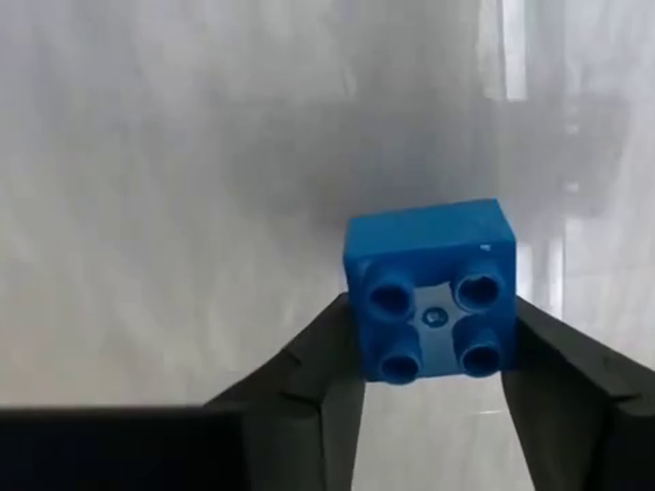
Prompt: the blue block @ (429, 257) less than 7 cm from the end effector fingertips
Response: Yes.

